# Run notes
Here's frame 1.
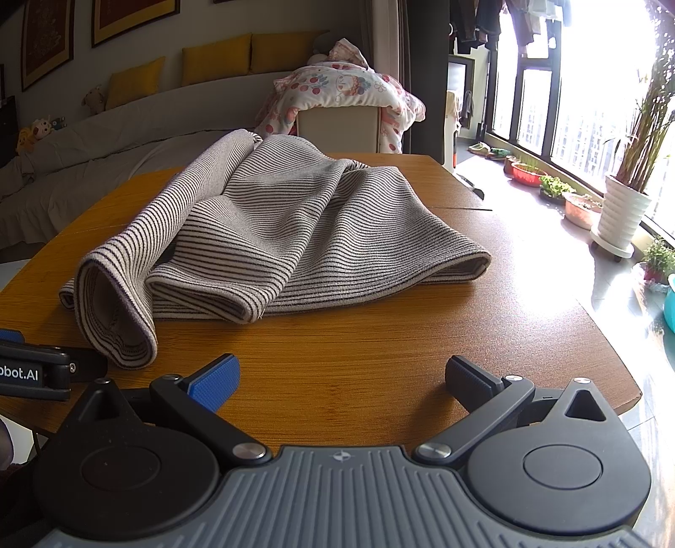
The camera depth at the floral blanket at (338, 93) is 0.73 meters.
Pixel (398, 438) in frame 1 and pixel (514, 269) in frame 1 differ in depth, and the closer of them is pixel (398, 438) in frame 1.
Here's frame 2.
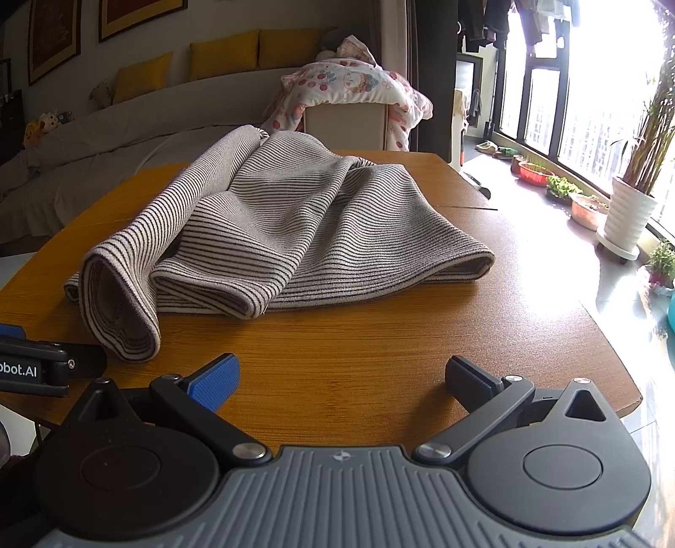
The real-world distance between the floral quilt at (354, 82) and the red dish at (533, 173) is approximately 2.17 meters.
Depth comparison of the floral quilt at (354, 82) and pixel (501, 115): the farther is pixel (501, 115).
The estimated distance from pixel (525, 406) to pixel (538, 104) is 3.58 meters.
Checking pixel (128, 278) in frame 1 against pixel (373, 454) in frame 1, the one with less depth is pixel (373, 454) in frame 1.
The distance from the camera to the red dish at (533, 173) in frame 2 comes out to 2.16 meters.
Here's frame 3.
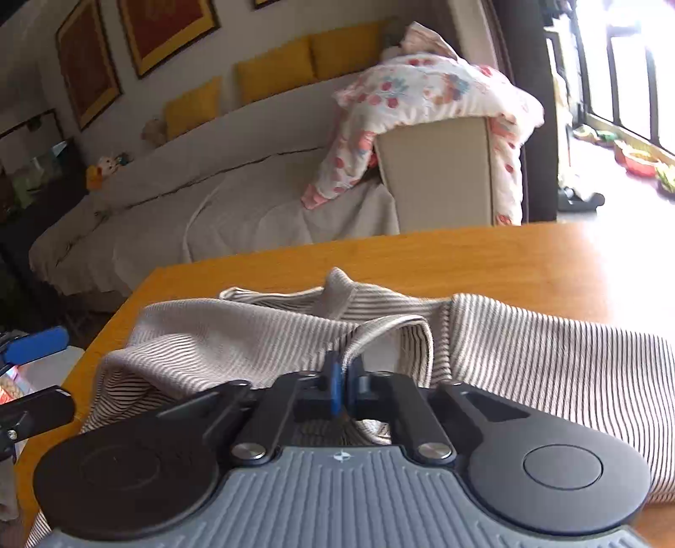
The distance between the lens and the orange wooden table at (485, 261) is 0.26 meters.
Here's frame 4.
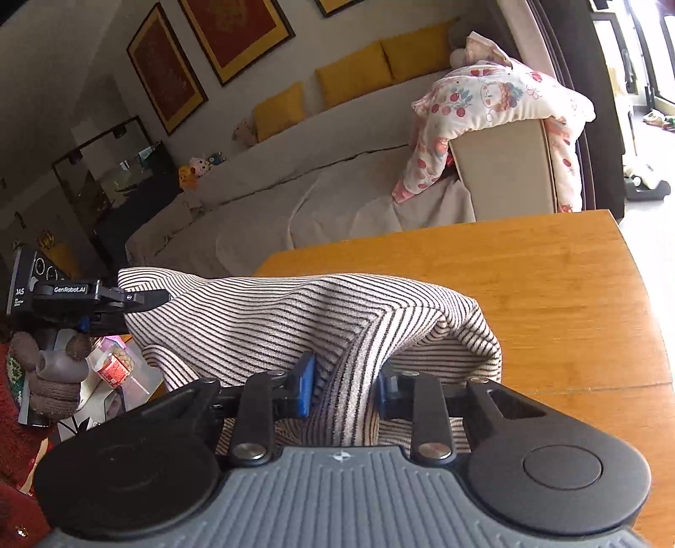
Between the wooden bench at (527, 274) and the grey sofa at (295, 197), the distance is 1.08 meters.
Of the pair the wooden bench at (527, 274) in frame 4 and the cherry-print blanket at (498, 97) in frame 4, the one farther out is the cherry-print blanket.
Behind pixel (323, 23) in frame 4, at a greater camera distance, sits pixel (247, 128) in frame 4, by 0.59 meters.
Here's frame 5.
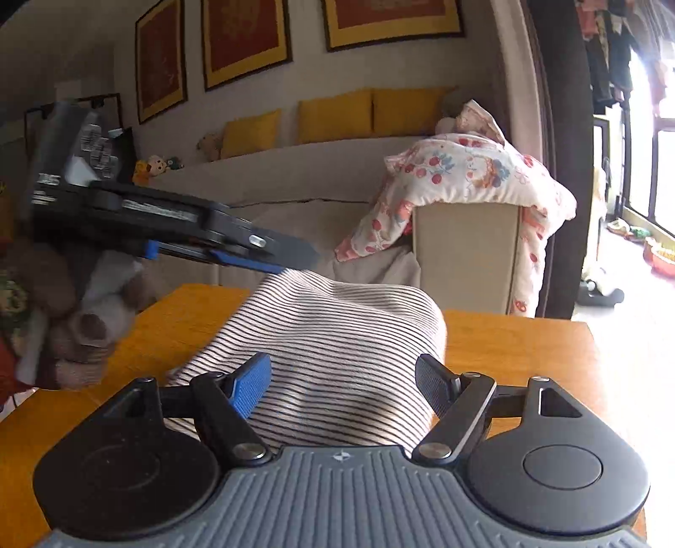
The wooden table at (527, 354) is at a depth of 0.26 meters.
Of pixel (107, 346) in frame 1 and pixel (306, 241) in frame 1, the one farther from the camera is pixel (306, 241) in frame 1.
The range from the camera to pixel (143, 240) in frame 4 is 2.04 meters.
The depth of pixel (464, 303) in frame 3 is 0.18 meters.
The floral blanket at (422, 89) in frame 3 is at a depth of 0.48 meters.
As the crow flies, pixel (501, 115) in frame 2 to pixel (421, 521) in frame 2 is 4.32 meters.
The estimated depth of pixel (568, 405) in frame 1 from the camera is 0.06 meters.
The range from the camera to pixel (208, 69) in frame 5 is 1.58 meters.
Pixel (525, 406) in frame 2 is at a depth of 0.08 meters.
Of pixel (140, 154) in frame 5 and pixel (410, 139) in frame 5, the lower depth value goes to pixel (410, 139) in frame 5.
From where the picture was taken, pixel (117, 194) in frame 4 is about 2.27 meters away.
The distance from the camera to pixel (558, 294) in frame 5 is 1.06 meters.
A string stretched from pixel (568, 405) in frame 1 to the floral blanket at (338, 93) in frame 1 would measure 0.86 meters.
